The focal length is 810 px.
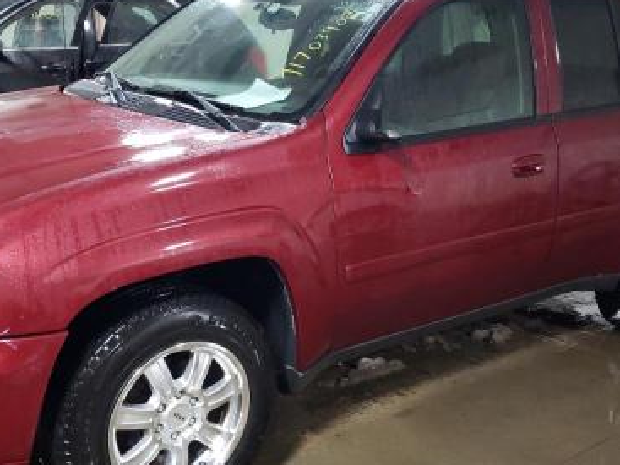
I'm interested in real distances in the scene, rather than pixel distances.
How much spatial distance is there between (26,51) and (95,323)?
4.79 metres

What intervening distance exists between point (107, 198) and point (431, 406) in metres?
1.80

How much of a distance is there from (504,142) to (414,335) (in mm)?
777

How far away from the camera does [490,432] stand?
3.16 metres

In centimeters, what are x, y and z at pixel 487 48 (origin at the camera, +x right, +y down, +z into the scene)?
(65, -68, 303)

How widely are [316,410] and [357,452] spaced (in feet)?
1.14

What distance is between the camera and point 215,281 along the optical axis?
8.32ft

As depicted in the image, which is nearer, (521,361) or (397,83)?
(397,83)

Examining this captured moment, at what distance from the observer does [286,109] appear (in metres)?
2.58

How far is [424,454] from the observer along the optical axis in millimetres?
2966

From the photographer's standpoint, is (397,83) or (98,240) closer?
(98,240)

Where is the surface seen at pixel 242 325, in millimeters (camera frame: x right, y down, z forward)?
(-202, 277, 2415)

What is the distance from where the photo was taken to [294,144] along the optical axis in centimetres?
245

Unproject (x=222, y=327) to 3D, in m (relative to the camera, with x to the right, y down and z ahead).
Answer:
(-0.26, 0.28, 2.36)

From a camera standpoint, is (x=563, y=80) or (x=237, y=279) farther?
(x=563, y=80)

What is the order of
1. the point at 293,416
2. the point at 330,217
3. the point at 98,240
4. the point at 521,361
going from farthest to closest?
the point at 521,361 → the point at 293,416 → the point at 330,217 → the point at 98,240

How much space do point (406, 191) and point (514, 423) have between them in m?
1.15

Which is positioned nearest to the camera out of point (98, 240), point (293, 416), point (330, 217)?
point (98, 240)

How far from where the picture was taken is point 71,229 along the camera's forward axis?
203 centimetres

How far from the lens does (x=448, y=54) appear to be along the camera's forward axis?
2903 millimetres

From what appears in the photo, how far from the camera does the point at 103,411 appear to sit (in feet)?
7.12

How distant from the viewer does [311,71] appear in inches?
106

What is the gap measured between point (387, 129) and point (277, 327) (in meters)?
0.74
